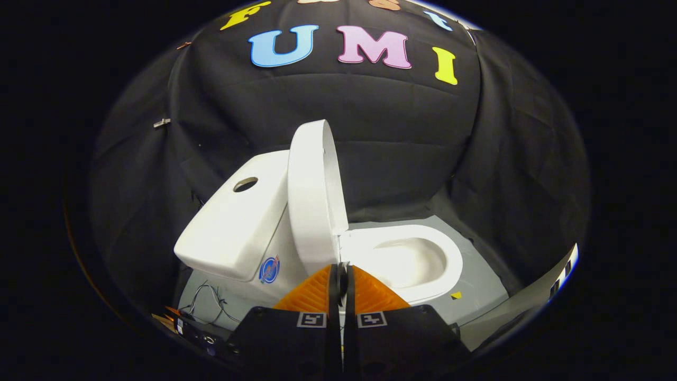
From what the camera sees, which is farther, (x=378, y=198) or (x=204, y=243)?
(x=378, y=198)

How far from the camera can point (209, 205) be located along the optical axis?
0.754 ft

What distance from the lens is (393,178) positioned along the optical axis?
3.295 feet

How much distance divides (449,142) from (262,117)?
104.8cm

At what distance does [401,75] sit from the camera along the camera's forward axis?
59.2 cm

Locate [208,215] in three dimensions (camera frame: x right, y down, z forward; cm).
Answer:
(-20.6, 3.1, 20.7)

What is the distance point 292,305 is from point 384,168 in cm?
94.4

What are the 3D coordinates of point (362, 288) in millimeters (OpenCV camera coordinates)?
(13, 68, 99)

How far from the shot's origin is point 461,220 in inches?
43.25

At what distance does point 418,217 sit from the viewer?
4.128 feet

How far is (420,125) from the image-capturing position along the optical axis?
78.4cm

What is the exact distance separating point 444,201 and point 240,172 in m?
1.346

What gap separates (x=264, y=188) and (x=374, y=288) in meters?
0.229

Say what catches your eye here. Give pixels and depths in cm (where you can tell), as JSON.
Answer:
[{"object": "small white glossy plastic toilet", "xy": [407, 261]}, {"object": "white boxy cistern", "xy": [238, 223], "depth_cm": 19.0}, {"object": "grey floor panel", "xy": [483, 286]}]

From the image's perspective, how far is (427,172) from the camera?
101.3 cm

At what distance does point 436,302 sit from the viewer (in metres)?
0.653

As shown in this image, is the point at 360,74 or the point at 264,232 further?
the point at 360,74

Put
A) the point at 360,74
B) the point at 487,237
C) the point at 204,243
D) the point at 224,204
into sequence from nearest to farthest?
the point at 204,243
the point at 224,204
the point at 360,74
the point at 487,237
